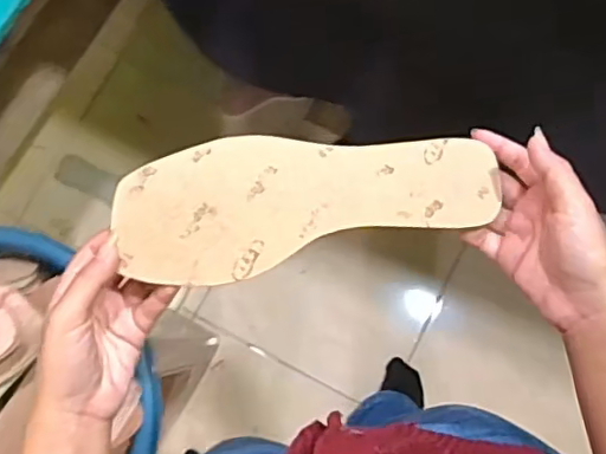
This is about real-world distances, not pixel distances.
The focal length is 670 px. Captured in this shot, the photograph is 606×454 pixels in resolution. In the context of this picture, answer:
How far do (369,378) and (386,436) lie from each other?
847mm

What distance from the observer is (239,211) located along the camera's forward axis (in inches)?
16.09

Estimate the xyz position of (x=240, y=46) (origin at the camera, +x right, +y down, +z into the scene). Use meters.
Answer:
(-0.095, -0.277, 1.027)

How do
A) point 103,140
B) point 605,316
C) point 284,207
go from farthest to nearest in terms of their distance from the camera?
point 103,140 > point 284,207 > point 605,316

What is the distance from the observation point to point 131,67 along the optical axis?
56.17 inches

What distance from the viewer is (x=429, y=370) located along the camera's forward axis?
49.04 inches

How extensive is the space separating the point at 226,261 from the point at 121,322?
0.081 m

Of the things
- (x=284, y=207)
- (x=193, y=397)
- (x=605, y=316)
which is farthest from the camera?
(x=193, y=397)

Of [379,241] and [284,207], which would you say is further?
[379,241]

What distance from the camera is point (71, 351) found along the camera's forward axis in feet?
1.257

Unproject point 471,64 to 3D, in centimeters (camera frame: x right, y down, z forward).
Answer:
(19.5, -18.8, 77.0)

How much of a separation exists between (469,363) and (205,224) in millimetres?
915

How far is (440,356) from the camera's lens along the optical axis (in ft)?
4.068

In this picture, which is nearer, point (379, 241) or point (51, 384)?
point (51, 384)

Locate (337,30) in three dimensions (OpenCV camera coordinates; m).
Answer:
(0.047, -0.264, 0.894)

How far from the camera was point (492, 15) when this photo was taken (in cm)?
72.3

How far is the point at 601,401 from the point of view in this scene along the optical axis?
1.241ft

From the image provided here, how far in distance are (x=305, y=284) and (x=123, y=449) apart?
64.8 cm

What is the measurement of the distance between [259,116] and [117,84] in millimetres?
322

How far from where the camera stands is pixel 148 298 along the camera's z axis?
1.386 feet

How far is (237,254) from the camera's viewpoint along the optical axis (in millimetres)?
408

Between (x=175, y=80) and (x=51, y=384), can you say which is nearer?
(x=51, y=384)

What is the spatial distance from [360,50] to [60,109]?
0.752 metres
